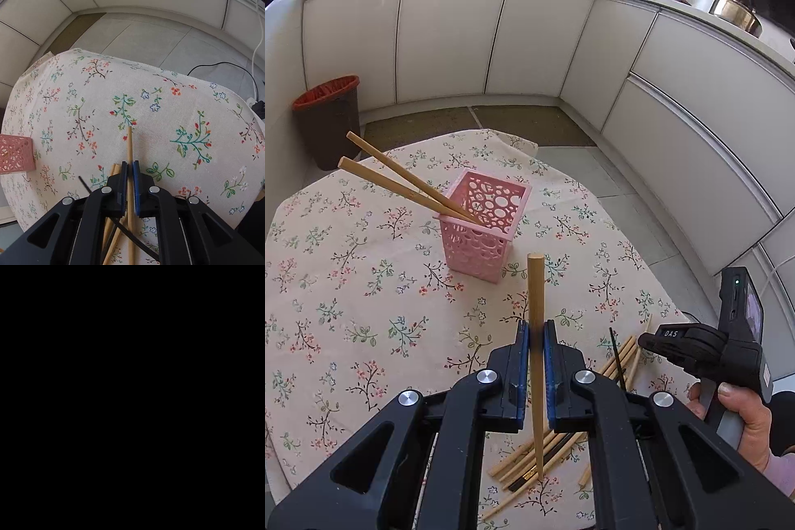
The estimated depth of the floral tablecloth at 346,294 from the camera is 9.9 inches.
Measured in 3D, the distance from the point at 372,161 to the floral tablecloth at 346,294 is 9.8 inches.
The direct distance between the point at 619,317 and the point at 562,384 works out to 10.6 inches.
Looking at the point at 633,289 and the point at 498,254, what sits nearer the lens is the point at 498,254.
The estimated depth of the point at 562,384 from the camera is 3.0 inches.
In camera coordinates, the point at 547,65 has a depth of 36.3 inches.
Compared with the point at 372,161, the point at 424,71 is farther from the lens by 15.0 inches.
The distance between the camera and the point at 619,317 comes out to 12.5 inches.
